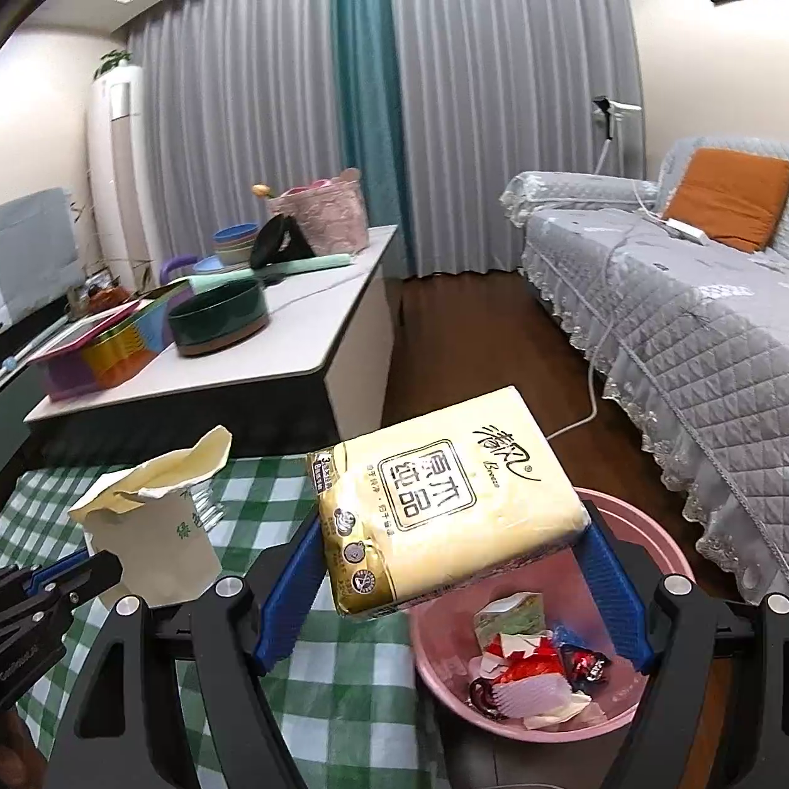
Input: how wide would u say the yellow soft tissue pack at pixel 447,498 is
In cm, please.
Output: About 6.9 cm, judging by the image.
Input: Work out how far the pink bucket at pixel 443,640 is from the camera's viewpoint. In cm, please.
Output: Estimated at 37.5 cm.
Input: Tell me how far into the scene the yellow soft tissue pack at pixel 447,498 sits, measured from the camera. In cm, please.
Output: 10.1 cm, roughly.
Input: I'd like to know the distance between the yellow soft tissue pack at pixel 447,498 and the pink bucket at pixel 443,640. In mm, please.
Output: I'd say 357 mm.
